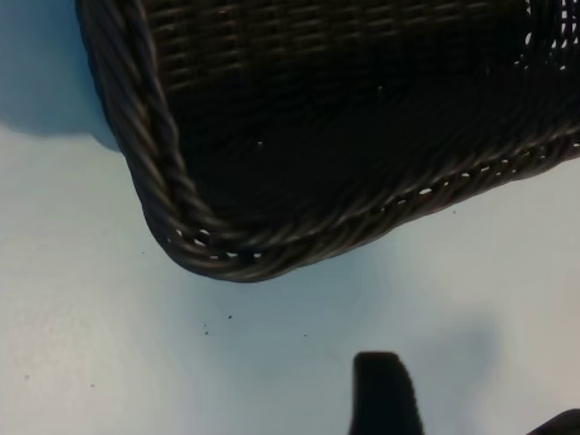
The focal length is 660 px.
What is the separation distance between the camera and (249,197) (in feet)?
0.64

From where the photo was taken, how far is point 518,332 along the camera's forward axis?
1.102ft

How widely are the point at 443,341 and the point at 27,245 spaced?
0.19 metres

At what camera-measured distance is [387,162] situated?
0.669ft

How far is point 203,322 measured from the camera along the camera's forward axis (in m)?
0.25

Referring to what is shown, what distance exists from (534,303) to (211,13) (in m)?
0.22

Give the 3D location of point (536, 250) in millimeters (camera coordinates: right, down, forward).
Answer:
(120, 16, 330)

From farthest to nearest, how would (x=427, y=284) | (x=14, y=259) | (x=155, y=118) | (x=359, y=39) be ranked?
(x=427, y=284) → (x=359, y=39) → (x=14, y=259) → (x=155, y=118)

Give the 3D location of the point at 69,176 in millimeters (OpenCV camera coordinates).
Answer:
(-72, -13, 212)

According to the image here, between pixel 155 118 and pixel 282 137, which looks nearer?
pixel 155 118

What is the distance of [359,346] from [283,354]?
1.48 inches

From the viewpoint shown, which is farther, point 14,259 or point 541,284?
point 541,284

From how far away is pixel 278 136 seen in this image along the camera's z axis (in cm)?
23.8

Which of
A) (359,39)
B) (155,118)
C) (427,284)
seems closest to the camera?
(155,118)

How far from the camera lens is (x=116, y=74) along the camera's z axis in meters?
0.15

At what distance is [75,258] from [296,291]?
0.299 ft

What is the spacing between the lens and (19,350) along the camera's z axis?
8.43 inches

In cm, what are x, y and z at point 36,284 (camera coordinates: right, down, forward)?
(-8.3, 2.2, 21.3)

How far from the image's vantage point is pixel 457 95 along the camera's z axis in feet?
0.83

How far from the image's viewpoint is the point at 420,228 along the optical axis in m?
0.29

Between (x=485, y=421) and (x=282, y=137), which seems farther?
(x=485, y=421)

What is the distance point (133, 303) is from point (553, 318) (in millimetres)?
221

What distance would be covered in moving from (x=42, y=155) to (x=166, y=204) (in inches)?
2.71
